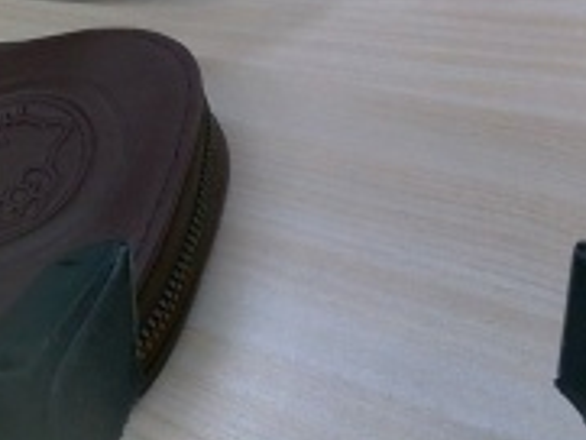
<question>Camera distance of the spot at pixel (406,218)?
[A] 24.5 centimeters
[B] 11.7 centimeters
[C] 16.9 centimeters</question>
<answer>[C] 16.9 centimeters</answer>
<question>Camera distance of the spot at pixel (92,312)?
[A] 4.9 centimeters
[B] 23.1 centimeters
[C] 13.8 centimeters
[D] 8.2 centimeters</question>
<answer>[D] 8.2 centimeters</answer>
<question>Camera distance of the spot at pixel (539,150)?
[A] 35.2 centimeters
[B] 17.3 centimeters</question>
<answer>[B] 17.3 centimeters</answer>
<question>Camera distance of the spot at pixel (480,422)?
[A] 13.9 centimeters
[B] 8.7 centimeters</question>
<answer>[A] 13.9 centimeters</answer>
